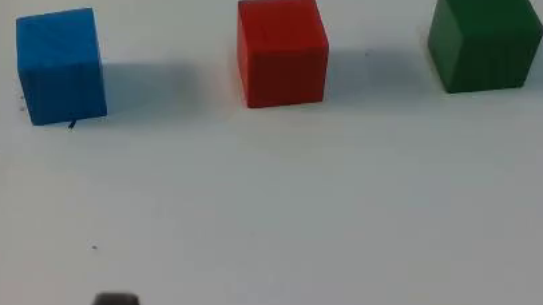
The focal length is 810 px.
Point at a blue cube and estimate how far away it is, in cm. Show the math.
Pixel: (58, 43)
Opposite edges: (52, 14), (67, 121)
Size in the image = √((67 - 52)² + (121 - 14)²) = 108 px
Real size ≈ 6.7 cm
Distance from the camera = focal length × real size / size in the image = 810 × 6.7 / 108 = 50.2 cm
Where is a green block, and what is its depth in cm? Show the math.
Pixel: (486, 34)
Opposite edges: (429, 40), (542, 31)
Size in the image = √((542 - 429)² + (40 - 31)²) = 113 px
Real size ≈ 6.8 cm
Distance from the camera = focal length × real size / size in the image = 810 × 6.8 / 113 = 48.7 cm
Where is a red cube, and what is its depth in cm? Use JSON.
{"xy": [284, 47], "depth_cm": 47.5}
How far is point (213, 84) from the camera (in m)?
0.526
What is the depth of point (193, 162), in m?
0.484
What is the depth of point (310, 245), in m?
0.441
